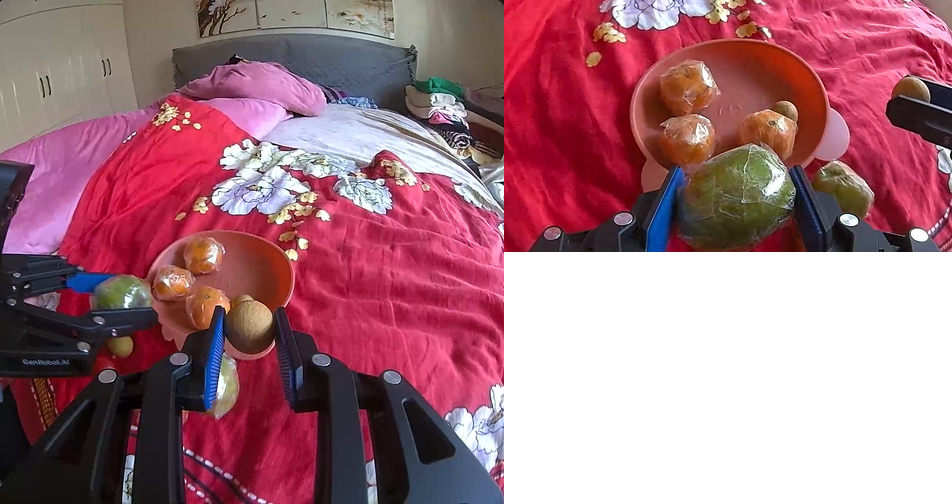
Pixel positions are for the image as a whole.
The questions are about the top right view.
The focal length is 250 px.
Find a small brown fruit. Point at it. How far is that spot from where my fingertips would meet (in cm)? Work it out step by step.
Where the fingertips would meet: pixel (734, 177), depth: about 13.1 cm
Small brown fruit: pixel (785, 110), depth: about 19.2 cm
Ahead = object depth - fingertip depth = 19.2 - 13.1 = 6.1 cm
Right of the fingertips: about 4.0 cm
Down from the fingertips: about -3.6 cm
Straight-line distance = sqrt(ahead^2 + right^2 + down^2) = sqrt(6.1^2 + 4.0^2 + (-3.6)^2) = 8.1 cm
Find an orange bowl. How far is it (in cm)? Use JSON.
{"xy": [760, 63], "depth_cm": 22.7}
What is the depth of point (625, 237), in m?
0.069
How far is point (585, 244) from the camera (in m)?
0.064
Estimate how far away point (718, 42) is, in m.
0.219
